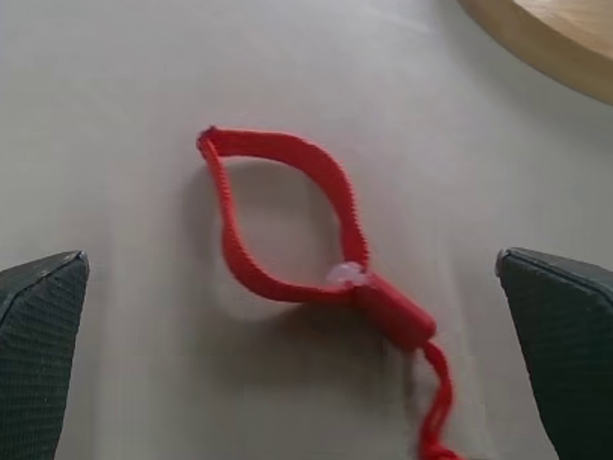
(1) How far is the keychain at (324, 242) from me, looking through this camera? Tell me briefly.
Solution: 125 millimeters.
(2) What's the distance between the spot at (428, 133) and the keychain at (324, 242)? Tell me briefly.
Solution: Around 46 millimeters, point to point.
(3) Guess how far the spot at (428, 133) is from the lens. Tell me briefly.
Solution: Roughly 152 millimeters.
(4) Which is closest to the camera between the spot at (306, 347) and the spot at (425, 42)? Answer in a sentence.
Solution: It's the spot at (306, 347).
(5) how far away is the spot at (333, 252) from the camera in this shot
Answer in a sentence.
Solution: It's about 124 millimeters away.
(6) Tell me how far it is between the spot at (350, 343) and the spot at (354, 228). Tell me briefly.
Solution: Roughly 22 millimeters.
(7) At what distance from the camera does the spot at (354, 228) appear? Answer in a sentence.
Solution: I'd estimate 118 millimeters.
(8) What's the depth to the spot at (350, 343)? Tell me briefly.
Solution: Roughly 115 millimeters from the viewpoint.
